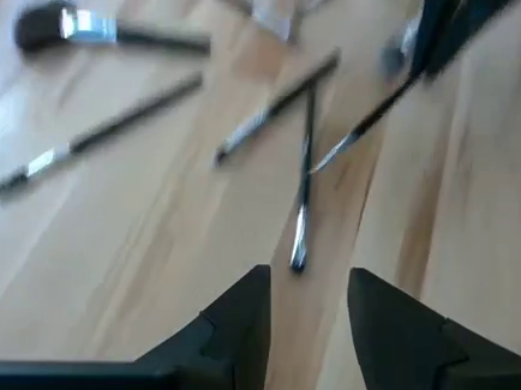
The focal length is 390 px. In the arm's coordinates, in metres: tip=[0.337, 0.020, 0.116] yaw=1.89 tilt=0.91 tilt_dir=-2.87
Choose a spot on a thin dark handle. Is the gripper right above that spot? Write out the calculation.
Thin dark handle: pixel (156, 103)
Spot straight below the gripper: (289, 366)
Gap right in the image ≈ -0.095 m
Gap up in the image ≈ 0.176 m
Image right, in the arm's axes = (cos(yaw), sin(yaw)) = (cos(1.89), sin(1.89)) = (-0.314, 0.949)
Image up, in the arm's axes = (-sin(yaw), cos(yaw)) = (-0.949, -0.314)
Move = gap right * image right + gap up * image up = -0.095 * (-0.314, 0.949) + 0.176 * (-0.949, -0.314) = (-0.137, -0.145) m
New position = tip + move = (0.337, 0.020) + (-0.137, -0.145) = (0.200, -0.125) m
Length of the move = sqrt((-0.137)^2 + (-0.145)^2) = 0.199 m
Lined up (within 0.02 m)? 0.199 >= 0.02, so no
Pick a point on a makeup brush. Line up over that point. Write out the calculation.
Makeup brush: pixel (53, 24)
Spot straight below the gripper: (289, 366)
Gap right in the image ≈ -0.183 m
Gap up in the image ≈ 0.244 m
Image right, in the arm's axes = (cos(yaw), sin(yaw)) = (cos(1.89), sin(1.89)) = (-0.314, 0.949)
Image up, in the arm's axes = (-sin(yaw), cos(yaw)) = (-0.949, -0.314)
Move = gap right * image right + gap up * image up = -0.183 * (-0.314, 0.949) + 0.244 * (-0.949, -0.314) = (-0.174, -0.250) m
New position = tip + move = (0.337, 0.020) + (-0.174, -0.250) = (0.163, -0.230) m
Length of the move = sqrt((-0.174)^2 + (-0.250)^2) = 0.305 m
Lined up before the move (within 0.02 m)? 0.305 >= 0.02, so no
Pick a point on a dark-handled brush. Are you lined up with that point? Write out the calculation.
Dark-handled brush: pixel (84, 143)
Spot straight below the gripper: (289, 366)
Gap right in the image ≈ -0.136 m
Gap up in the image ≈ 0.138 m
Image right, in the arm's axes = (cos(yaw), sin(yaw)) = (cos(1.89), sin(1.89)) = (-0.314, 0.949)
Image up, in the arm's axes = (-sin(yaw), cos(yaw)) = (-0.949, -0.314)
Move = gap right * image right + gap up * image up = -0.136 * (-0.314, 0.949) + 0.138 * (-0.949, -0.314) = (-0.088, -0.172) m
New position = tip + move = (0.337, 0.020) + (-0.088, -0.172) = (0.249, -0.152) m
Length of the move = sqrt((-0.088)^2 + (-0.172)^2) = 0.193 m
Lined up (within 0.02 m)? 0.193 >= 0.02, so no
